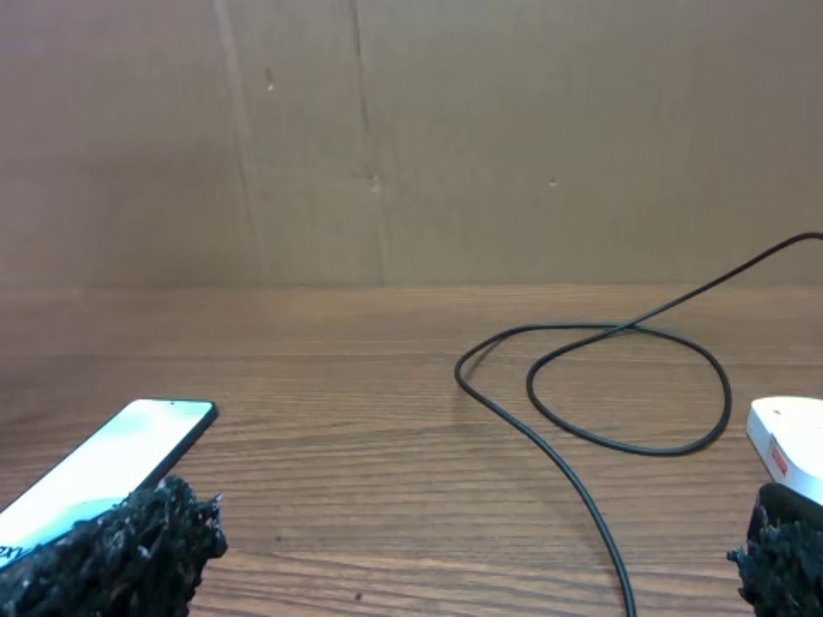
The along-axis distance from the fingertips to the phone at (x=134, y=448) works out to 23.8 cm.
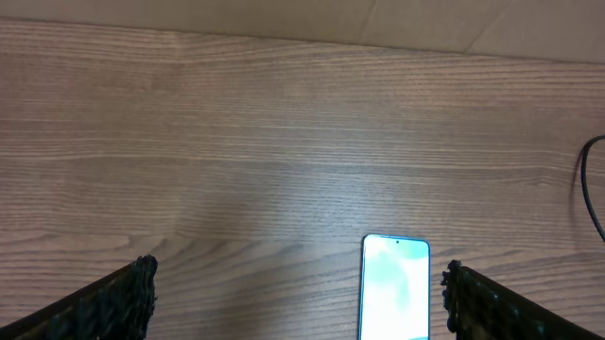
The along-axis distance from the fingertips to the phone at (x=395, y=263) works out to 18.6 cm.
